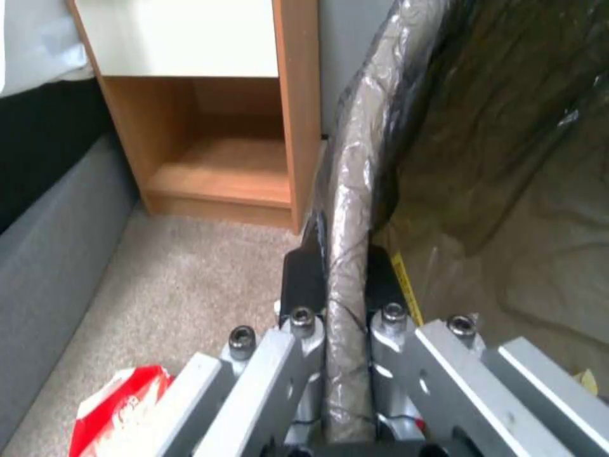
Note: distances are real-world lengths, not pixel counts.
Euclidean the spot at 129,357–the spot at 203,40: 0.455 m.
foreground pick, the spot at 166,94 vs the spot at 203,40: The spot at 203,40.
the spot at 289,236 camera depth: 0.726 m.
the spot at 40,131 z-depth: 0.531 m.
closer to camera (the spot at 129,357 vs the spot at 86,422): The spot at 86,422.
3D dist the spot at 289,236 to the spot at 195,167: 0.292 m.
